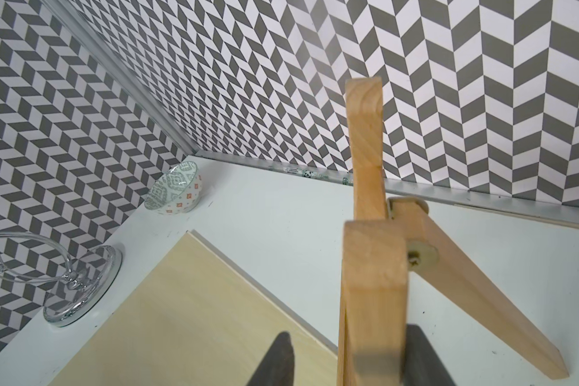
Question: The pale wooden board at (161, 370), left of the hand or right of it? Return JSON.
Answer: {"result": "left"}

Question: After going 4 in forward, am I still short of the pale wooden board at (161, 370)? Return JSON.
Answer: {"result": true}

